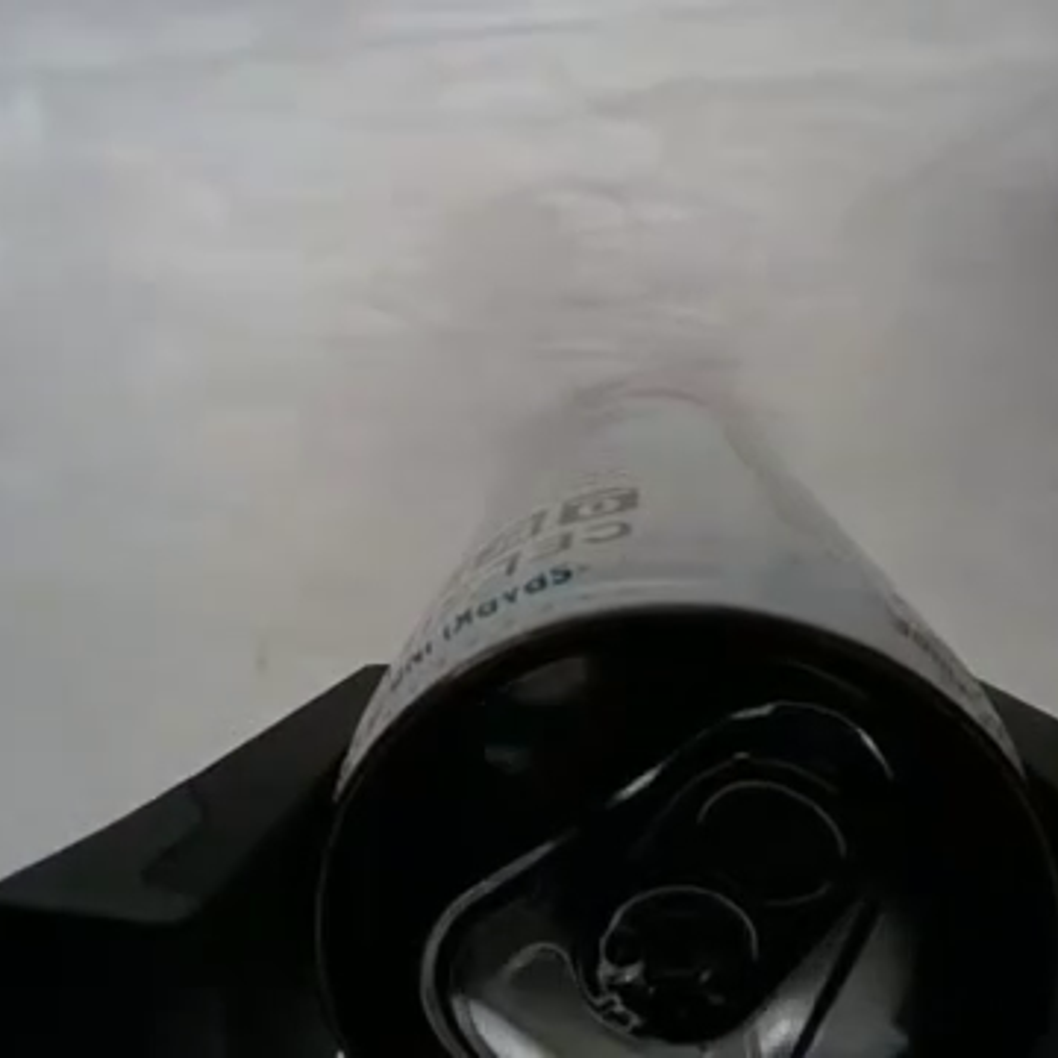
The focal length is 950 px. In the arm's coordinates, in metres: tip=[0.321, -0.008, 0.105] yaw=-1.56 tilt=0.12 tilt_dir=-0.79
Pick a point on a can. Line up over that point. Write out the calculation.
Can: pixel (665, 621)
Going straight down, the gripper lands at: (628, 703)
Error right in the picture ≈ -0.004 m
Error up in the picture ≈ 0.024 m
Picture right, in the arm's axes = (cos(yaw), sin(yaw)) = (cos(-1.56), sin(-1.56)) = (0.011, -1.000)
Picture up, in the arm's axes = (-sin(yaw), cos(yaw)) = (1.000, 0.011)
Move = error right × picture right + error up × picture up = -0.004 × (0.011, -1.000) + 0.024 × (1.000, 0.011) = (0.024, 0.004) m
New position = tip + move = (0.321, -0.008) + (0.024, 0.004) = (0.345, -0.004) m
Distance to move = √(0.024² + 0.004²) = 0.024 m
Lined up before moving (within 0.02 m)? 0.024 ≥ 0.02, so no
